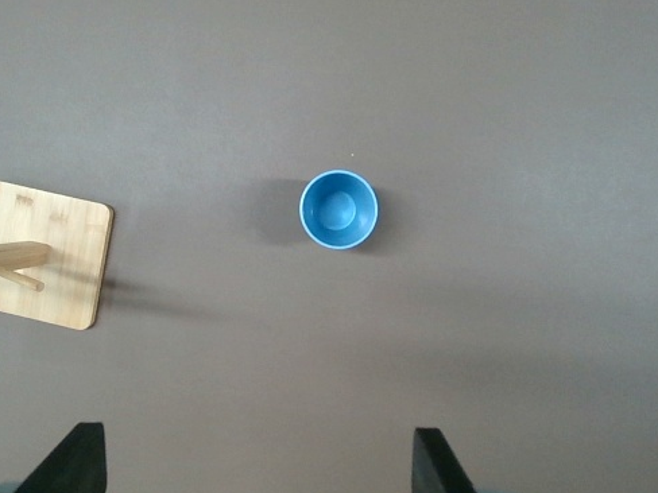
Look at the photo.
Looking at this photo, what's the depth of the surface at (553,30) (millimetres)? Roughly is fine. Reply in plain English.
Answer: I'd say 627 millimeters.
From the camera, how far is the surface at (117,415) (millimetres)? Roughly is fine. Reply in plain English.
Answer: 642 millimeters.
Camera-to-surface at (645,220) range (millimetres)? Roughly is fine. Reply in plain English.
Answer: Approximately 642 millimeters.
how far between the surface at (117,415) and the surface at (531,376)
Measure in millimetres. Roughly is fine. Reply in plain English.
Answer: That's roughly 519 millimeters.
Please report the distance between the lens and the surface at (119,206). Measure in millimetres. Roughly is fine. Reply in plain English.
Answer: I'd estimate 627 millimeters.
